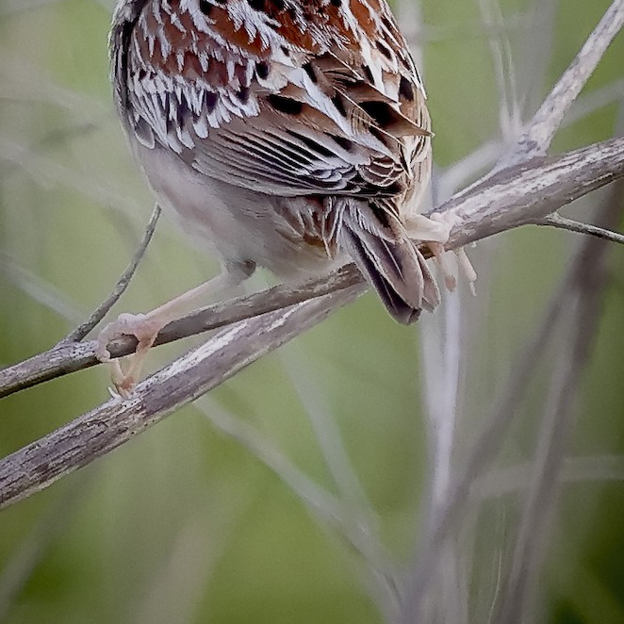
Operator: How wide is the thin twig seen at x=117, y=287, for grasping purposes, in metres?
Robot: 0.002 m
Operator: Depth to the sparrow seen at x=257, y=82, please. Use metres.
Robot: 0.345 m
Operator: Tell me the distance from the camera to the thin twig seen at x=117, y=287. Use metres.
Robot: 0.357 m
